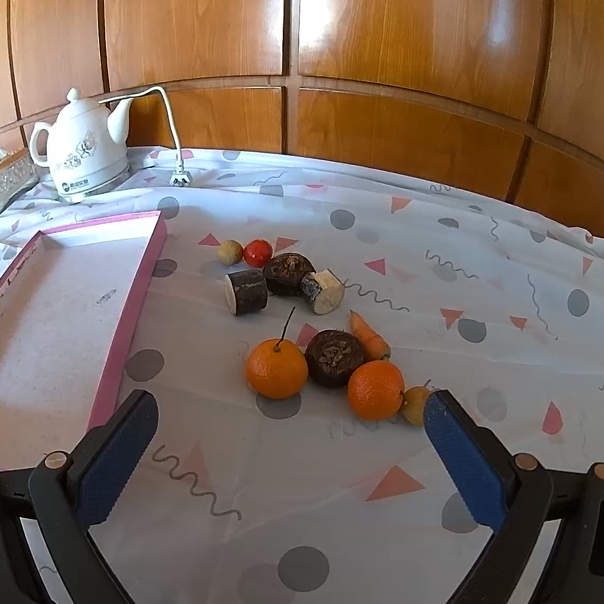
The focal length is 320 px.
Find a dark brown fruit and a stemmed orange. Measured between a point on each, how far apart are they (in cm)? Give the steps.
Dark brown fruit: at (335, 357), depth ≈ 21.7 cm
Stemmed orange: at (276, 368), depth ≈ 19.8 cm
Gap in the image plane ≈ 4.0 cm
Depth gap = 21.7 - 19.8 = 1.9 cm
Total distance = √(gap in the image plane² + depth gap²) = √(4.0² + 1.9²) = 4.4 cm
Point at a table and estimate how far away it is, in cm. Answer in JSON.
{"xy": [534, 255], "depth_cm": 33.6}
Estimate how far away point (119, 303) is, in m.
0.266
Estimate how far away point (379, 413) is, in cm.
18.7
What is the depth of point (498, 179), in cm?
42.0
